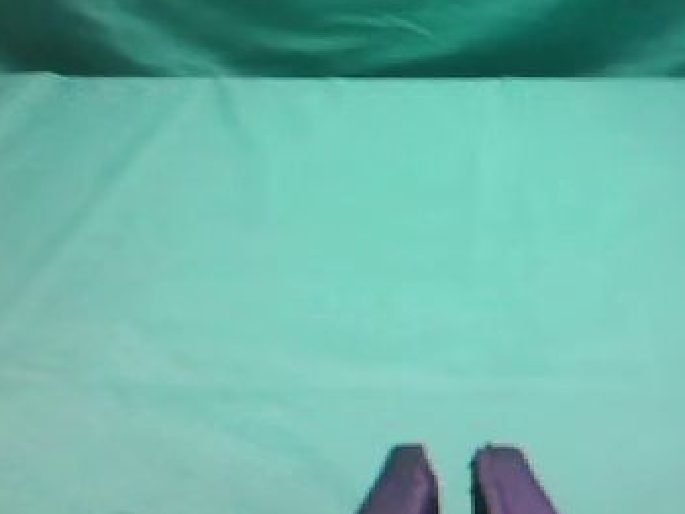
1. Can you tell how far the spot at [212, 285] is from the camera? Round it. Spell it out.
Fifty-one centimetres.
2. Can you tell how far the spot at [232, 440] is from the camera? Round it. Spell it out.
Forty centimetres.
3. Can you tell how far the spot at [120, 257] is from the camera? Round it. Spell it out.
Fifty-four centimetres.
4. Can you tell how far the spot at [648, 497] is from the camera? Round it. Spell it out.
Thirty-five centimetres.
5. Can you tell how far the spot at [352, 199] is from the camera? Round it. Spell it out.
Fifty-seven centimetres.
6. Can you tell how far the spot at [38, 367] is from the camera? Round it. Spell it out.
Forty-six centimetres.
7. Depth reading at the spot at [564, 501]? Round it. Spell it out.
Thirty-five centimetres.
8. how far the spot at [38, 367] from the spot at [352, 199]
Round it. Spell it out.
Twenty centimetres.
